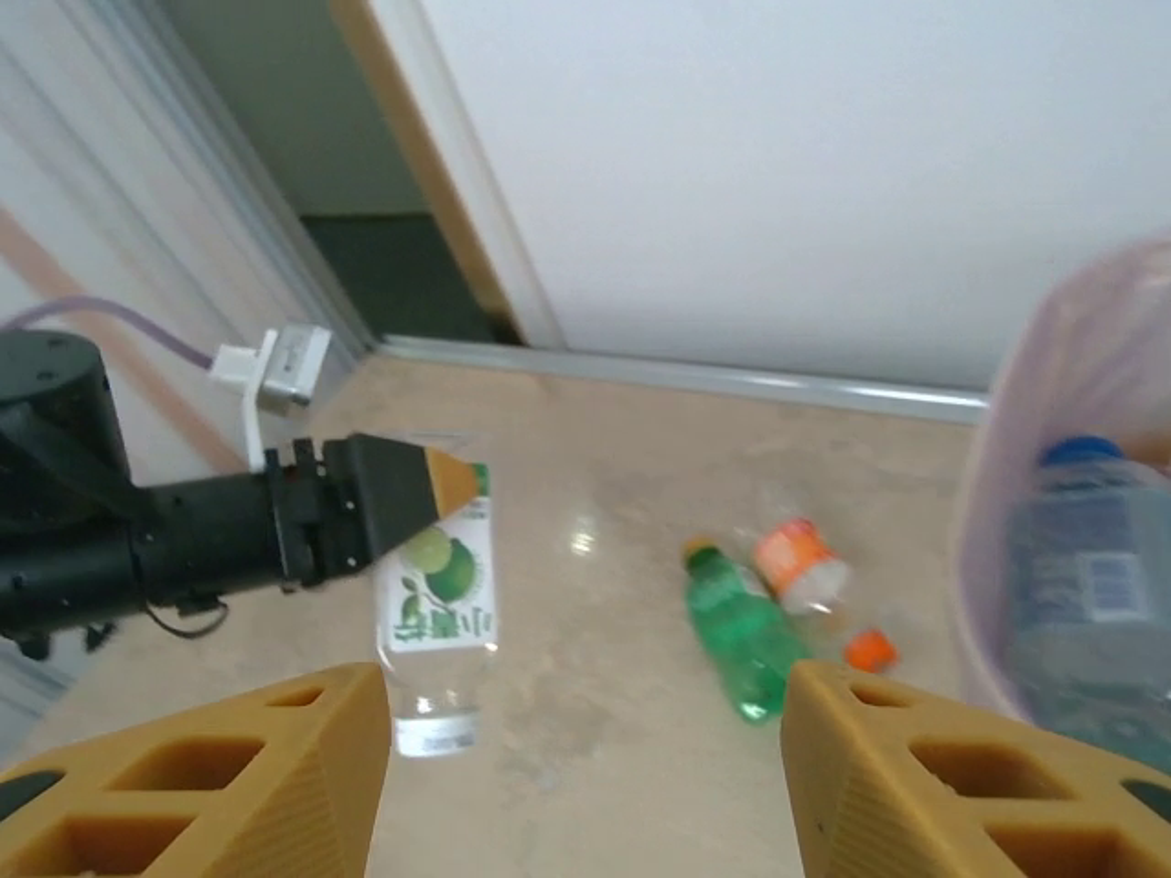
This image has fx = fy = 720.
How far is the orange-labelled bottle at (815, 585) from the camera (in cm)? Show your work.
True span ≈ 5.4 cm
Edge pixels: (783, 608), (846, 564)
Apparent span = √((846 − 783)² + (608 − 564)²) = 77 px
Depth = focal length × true span ÷ apparent span = 720 × 5.4 ÷ 77 = 50.5 cm
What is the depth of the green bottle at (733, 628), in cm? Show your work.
True span ≈ 5.9 cm
Edge pixels: (705, 648), (775, 601)
Apparent span = √((775 − 705)² + (648 − 601)²) = 84 px
Depth = focal length × true span ÷ apparent span = 720 × 5.9 ÷ 84 = 50.6 cm
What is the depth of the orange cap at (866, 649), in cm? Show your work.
True span ≈ 2.8 cm
Edge pixels: (854, 637), (886, 669)
Apparent span = √((886 − 854)² + (669 − 637)²) = 45 px
Depth = focal length × true span ÷ apparent span = 720 × 2.8 ÷ 45 = 44.8 cm
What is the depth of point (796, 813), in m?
0.089
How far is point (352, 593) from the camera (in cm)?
70.3
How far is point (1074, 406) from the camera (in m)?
0.312
